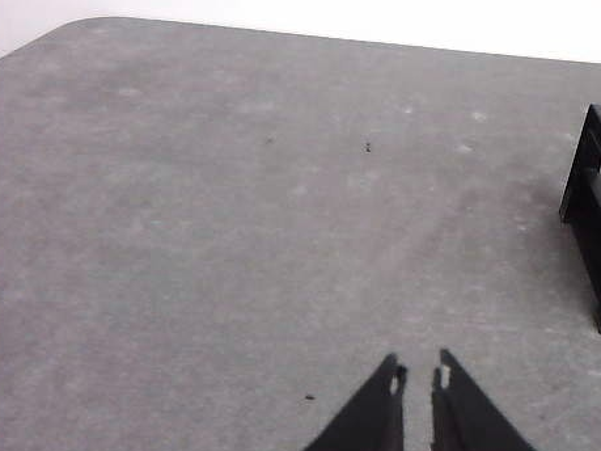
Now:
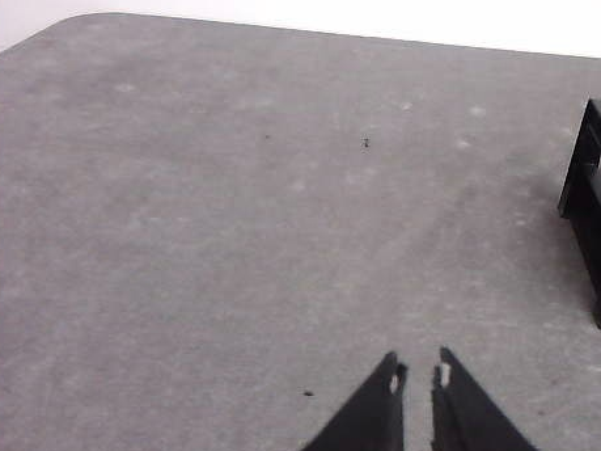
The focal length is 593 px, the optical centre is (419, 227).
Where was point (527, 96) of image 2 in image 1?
[528, 101]
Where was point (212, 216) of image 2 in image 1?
[214, 220]
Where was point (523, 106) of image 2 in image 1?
[524, 111]
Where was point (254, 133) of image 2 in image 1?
[256, 137]
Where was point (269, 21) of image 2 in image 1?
[271, 26]
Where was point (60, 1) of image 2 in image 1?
[63, 5]
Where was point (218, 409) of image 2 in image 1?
[219, 413]
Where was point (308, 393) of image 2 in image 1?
[309, 397]
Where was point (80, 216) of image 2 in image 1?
[82, 220]
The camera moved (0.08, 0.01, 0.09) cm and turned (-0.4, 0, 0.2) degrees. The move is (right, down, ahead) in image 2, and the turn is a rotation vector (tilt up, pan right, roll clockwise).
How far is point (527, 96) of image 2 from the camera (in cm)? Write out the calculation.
Match in image 1: (528, 101)
Lens distortion: small
With the camera's turn undone = (528, 101) rotated by (0.4, 0, -0.2) degrees = (528, 96)
Parallax in x = 528 - 527 = 1 px, too small to triangulate
Estimated depth ≈ 59.0 cm
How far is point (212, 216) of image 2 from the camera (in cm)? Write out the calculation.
Match in image 1: (214, 220)
Lens distortion: small
With the camera's turn undone = (214, 220) rotated by (0.4, 0, -0.2) degrees = (214, 217)
Parallax in x = 214 - 212 = 2 px, too small to triangulate
Estimated depth ≈ 36.3 cm
